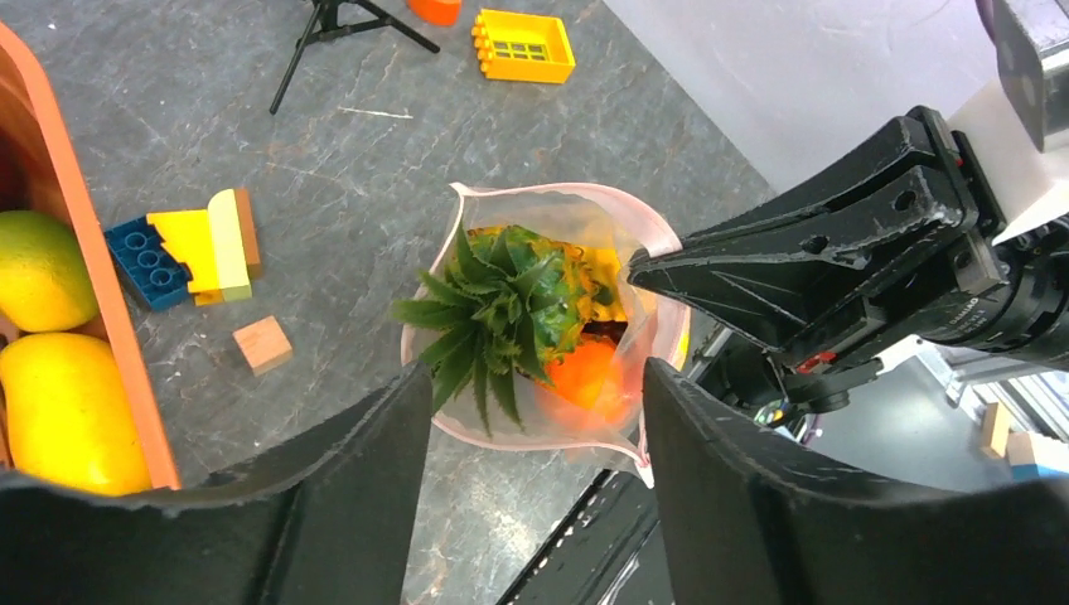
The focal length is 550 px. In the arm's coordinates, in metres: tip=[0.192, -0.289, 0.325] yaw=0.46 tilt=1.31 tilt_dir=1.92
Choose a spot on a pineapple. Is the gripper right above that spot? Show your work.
Pineapple: at (506, 305)
Spot straight below the gripper: (389, 478)
Gap right in the picture: about 0.013 m
Gap up in the picture: about 0.049 m
Picture right, in the arm's axes = (cos(yaw), sin(yaw)) = (cos(0.46), sin(0.46)) = (0.896, 0.444)
Picture up, in the arm's axes = (-sin(yaw), cos(yaw)) = (-0.444, 0.896)
Move = gap right * picture right + gap up * picture up = 0.013 * (0.896, 0.444) + 0.049 * (-0.444, 0.896) = (-0.010, 0.050) m
New position = tip + move = (0.192, -0.289) + (-0.010, 0.050) = (0.182, -0.239) m
Distance to move = sqrt((-0.010)^2 + 0.050^2) = 0.051 m
Lined up (within 0.02 m)? 0.051 >= 0.02, so no
